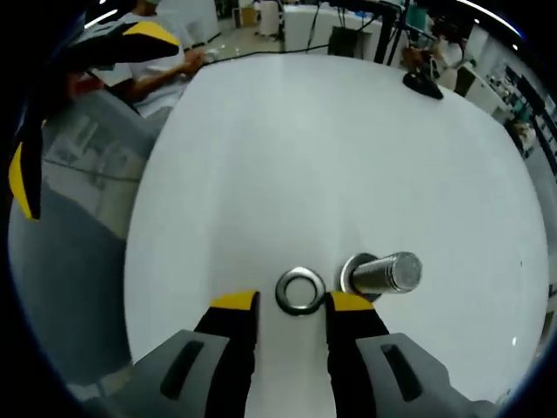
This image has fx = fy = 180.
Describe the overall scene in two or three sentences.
A gripper with yellow-tipped black fingers is positioned over a white table, with a metal ring between its fingertips. A threaded metal bolt stands just to the right, with a metal ring around its base. Behind the table is a cluttered room with people and cables, and another set of black and yellow fingers shows at the upper left.

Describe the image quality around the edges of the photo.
Dark corners with wide-angle distortion

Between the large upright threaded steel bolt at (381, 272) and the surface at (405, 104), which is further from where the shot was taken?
surface at (405, 104)

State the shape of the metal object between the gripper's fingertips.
A round, flat ring

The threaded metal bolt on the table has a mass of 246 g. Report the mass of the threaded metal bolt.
The threaded metal bolt has a mass of 246 g.

